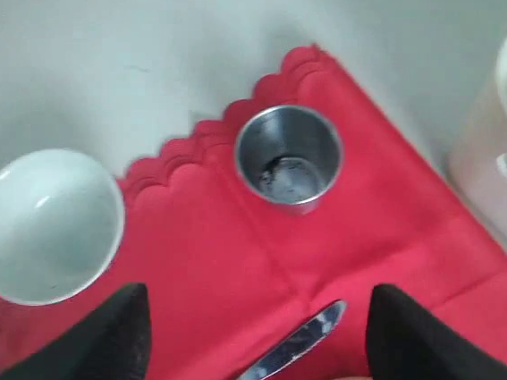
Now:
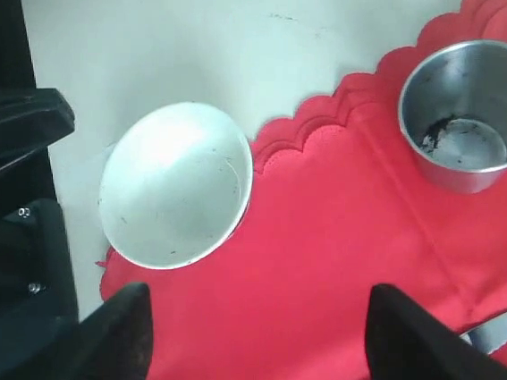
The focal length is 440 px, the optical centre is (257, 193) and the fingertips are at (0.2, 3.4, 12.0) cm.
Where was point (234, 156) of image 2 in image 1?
[104, 195]
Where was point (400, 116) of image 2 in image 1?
[236, 162]
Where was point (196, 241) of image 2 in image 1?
[75, 274]
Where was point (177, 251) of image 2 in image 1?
[58, 285]
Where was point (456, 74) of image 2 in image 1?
[276, 127]
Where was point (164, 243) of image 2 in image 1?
[43, 279]
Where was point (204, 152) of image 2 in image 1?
[74, 191]
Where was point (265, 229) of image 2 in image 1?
[140, 256]
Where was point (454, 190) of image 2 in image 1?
[290, 214]
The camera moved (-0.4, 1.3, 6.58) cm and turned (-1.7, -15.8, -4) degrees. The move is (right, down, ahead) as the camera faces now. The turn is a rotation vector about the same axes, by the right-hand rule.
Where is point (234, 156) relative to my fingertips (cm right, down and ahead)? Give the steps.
Same point in image 1: (104, 195)
Lens distortion: small
Without the rotation = (104, 195) rotated by (1.7, 15.8, 4) degrees = (232, 176)
Shift in y = 176 − 156 = 20 px
Pixels from centre = 176 − 193 = -17 px
Depth = (focal length × move down − pixels from centre × move ahead) / shift = (440 × 1.3 − (-17) × 6.58) / 20 = (572 − (-111.86)) / 20 = 683.86 / 20 = 34.2 cm
Right of the camera = (x − centre x) × depth / focal length = (234 − 257) × 34.2 / 440 = -1.8 cm
Down from the camera = (y − centre y) × depth / focal length = (156 − 193) × 34.2 / 440 = -2.9 cm
Offset = (right, down, depth) − fingertips = (-1.8, -2.9, 34.2) − (0.2, 3.4, 12.0) = (-2.0, -6.3, 22.2) cm
Between the fingers? no
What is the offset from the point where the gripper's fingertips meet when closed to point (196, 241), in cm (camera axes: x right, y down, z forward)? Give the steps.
Same point in image 1: (75, 274)
Lens distortion: small
Without the rotation = (75, 274) rotated by (1.7, 15.8, 4) degrees = (202, 247)
Shift in x = 202 − 196 = 6 px, too small to triangulate
Estimated depth ≈ 34.9 cm
Right of the camera = (x − centre x) × depth / focal length = (196 − 257) × 34.9 / 440 = -4.8 cm
Down from the camera = (y − centre y) × depth / focal length = (241 − 193) × 34.9 / 440 = 3.8 cm
Offset = (right, down, depth) − fingertips = (-4.8, 3.8, 34.9) − (0.2, 3.4, 12.0) = (-5.0, 0.4, 22.9) cm
Between the fingers? no
